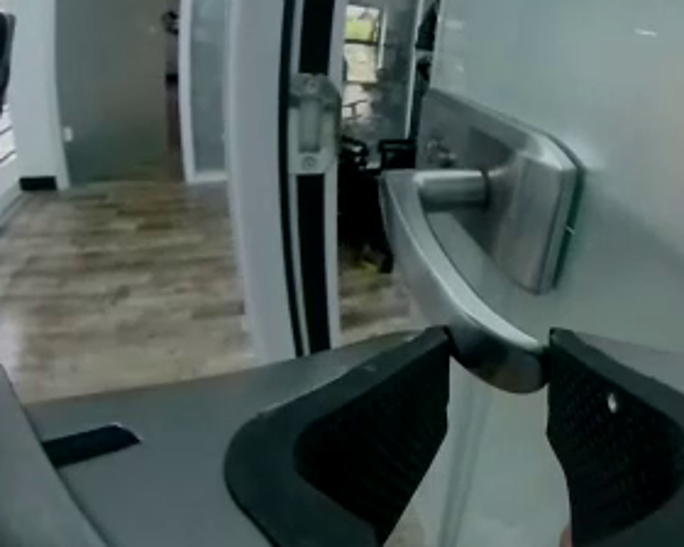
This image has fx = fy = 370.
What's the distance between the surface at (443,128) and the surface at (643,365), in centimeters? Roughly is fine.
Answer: It's about 17 cm.
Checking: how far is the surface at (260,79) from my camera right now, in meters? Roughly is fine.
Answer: It's about 0.23 m away.
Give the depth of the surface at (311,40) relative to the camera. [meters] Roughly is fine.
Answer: It's 0.22 m away.
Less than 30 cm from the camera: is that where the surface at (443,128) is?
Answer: yes
